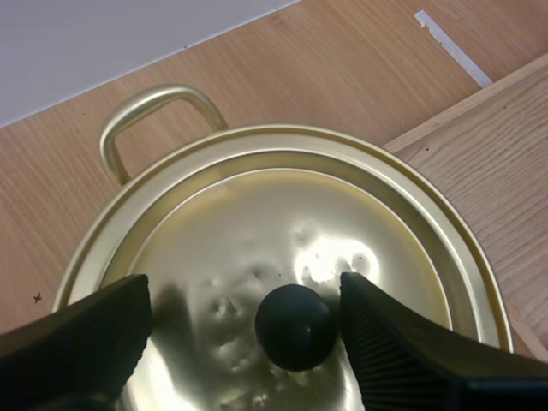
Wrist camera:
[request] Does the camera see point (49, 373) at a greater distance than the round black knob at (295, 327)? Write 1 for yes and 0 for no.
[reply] 0
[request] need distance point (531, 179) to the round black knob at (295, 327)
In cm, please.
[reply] 21.9 cm.
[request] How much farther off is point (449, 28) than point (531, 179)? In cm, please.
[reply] 5.0 cm.
